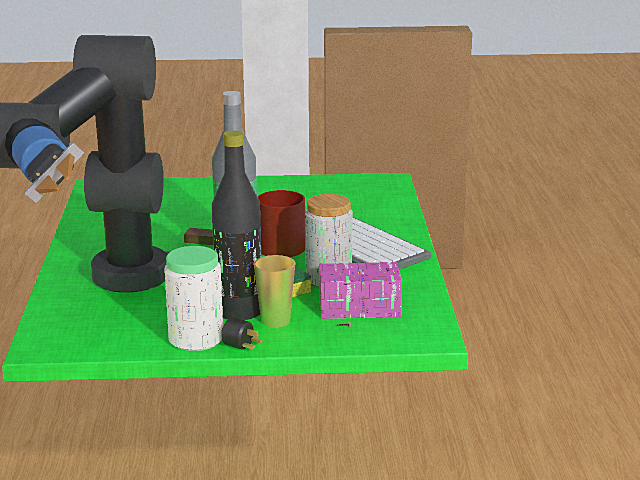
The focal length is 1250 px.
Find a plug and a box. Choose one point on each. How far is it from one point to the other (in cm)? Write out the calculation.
Plug: at (239, 334), depth ≈ 187.7 cm
Box: at (360, 290), depth ≈ 197.6 cm
Offset across the image ≈ 19.6 cm
Depth offset = 197.6 - 187.7 = 9.9 cm
Straight-line distance = sqrt(offset across the image^2 + depth offset^2) = sqrt(19.6^2 + 9.9^2) = 22.0 cm
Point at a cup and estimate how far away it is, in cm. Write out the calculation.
Pixel: (275, 289)
Edge pixels: (274, 255), (274, 326)
Size in the image = 326 - 255 = 71 px
Real size ≈ 11.3 cm
Distance = focal length * real size / size in the image = 1250 * 11.3 / 71 = 198.9 cm
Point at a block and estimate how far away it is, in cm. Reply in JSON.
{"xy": [199, 236], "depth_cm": 227.0}
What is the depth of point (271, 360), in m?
1.875
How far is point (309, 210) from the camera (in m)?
2.058
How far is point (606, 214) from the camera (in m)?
4.482
